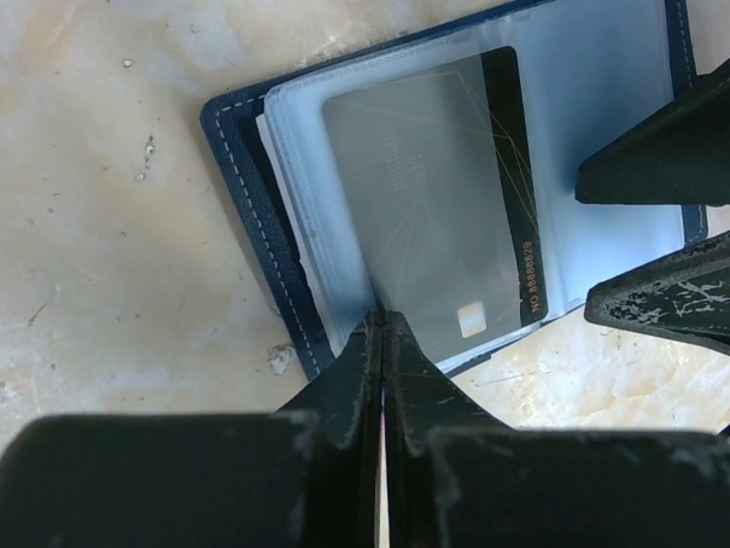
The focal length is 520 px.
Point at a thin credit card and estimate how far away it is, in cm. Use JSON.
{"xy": [426, 130], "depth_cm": 14.2}
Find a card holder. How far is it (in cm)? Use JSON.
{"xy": [231, 112], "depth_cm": 12.6}
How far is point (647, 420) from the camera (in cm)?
21.8
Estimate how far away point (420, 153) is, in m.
0.143
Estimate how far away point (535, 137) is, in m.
0.156
